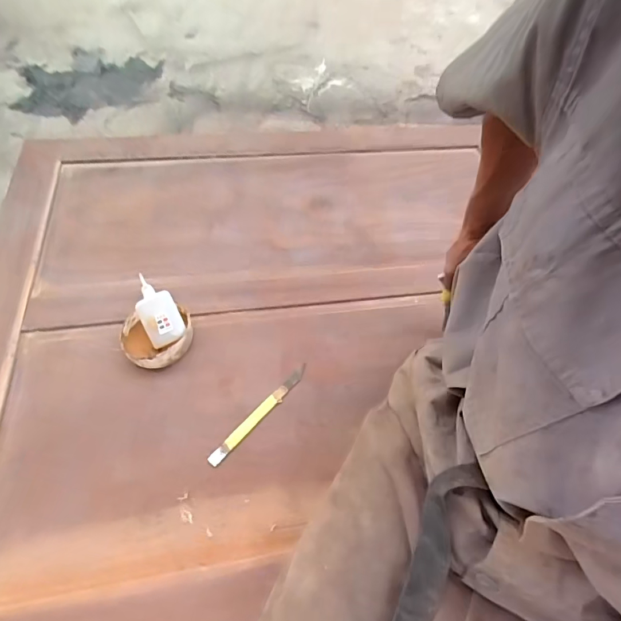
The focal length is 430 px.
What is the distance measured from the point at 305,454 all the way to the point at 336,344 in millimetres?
188

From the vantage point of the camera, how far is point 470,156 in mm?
1038

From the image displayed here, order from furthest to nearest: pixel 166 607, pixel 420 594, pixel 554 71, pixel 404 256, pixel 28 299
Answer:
pixel 404 256, pixel 28 299, pixel 166 607, pixel 420 594, pixel 554 71

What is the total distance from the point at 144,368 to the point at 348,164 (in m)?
0.630

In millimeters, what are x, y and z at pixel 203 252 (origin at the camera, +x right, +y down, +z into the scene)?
(-192, -105, 782)

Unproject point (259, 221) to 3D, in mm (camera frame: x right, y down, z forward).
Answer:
(-95, -167, 819)

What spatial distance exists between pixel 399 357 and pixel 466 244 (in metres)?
0.197

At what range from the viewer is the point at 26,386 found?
0.553 m

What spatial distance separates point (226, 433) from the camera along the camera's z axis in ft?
1.881

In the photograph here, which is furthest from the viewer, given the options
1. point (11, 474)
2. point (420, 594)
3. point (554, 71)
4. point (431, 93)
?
point (431, 93)

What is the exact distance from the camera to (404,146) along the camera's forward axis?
1.029m

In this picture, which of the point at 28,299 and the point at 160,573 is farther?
the point at 28,299

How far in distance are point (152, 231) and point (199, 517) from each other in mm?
517

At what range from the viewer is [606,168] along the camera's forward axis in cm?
19.4

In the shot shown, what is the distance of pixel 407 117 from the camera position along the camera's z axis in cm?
228.2

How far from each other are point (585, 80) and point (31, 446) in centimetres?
62.2

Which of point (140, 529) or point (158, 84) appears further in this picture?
point (158, 84)

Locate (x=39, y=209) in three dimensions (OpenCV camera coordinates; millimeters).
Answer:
(-526, -196, 843)

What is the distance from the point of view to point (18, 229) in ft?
2.695

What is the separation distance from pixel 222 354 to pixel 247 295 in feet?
0.399

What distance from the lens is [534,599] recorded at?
343 mm

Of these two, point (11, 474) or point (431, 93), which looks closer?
point (11, 474)

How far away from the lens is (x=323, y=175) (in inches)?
36.73
